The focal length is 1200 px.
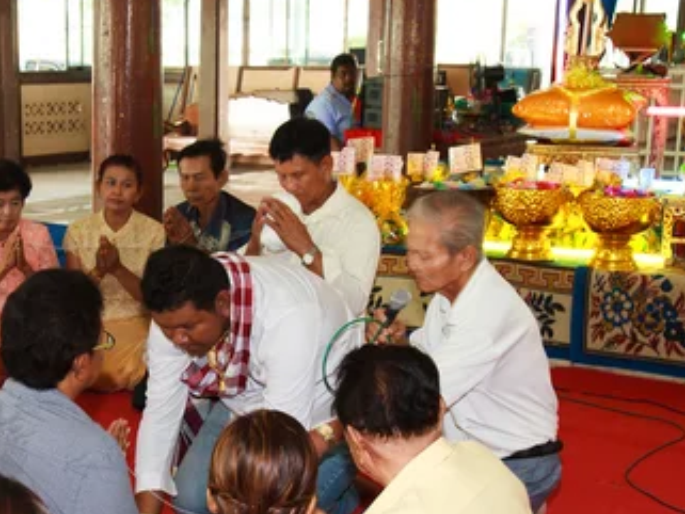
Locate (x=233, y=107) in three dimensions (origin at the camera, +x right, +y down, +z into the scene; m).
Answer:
(-1.33, -1.82, 14.64)

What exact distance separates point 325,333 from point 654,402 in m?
2.35

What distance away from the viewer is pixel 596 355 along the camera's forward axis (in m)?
5.23

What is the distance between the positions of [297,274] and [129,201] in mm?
1797

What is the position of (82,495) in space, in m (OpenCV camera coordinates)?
(-0.44, 0.40, 1.97)

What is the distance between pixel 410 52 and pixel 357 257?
12.4ft

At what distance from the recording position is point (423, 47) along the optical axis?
7232mm

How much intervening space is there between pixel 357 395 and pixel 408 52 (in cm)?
553

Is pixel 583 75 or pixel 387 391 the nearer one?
pixel 387 391

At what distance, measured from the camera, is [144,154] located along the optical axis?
228 inches

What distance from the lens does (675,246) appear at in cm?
545

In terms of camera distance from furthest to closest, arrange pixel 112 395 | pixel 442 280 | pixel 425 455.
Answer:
pixel 112 395
pixel 442 280
pixel 425 455

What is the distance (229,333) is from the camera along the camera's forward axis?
273 centimetres

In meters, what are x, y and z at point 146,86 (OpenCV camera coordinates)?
(-0.95, -0.82, 5.76)

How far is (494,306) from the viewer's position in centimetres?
287

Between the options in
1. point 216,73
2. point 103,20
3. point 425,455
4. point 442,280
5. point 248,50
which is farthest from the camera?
point 248,50

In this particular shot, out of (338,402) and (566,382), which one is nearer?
(338,402)

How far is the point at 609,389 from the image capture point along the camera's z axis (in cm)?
494

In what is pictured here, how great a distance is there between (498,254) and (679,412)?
1303 mm

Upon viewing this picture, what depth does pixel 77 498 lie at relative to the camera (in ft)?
6.46

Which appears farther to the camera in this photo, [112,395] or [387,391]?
[112,395]

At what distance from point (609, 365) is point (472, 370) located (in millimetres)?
2545

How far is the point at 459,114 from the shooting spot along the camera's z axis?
12.8m
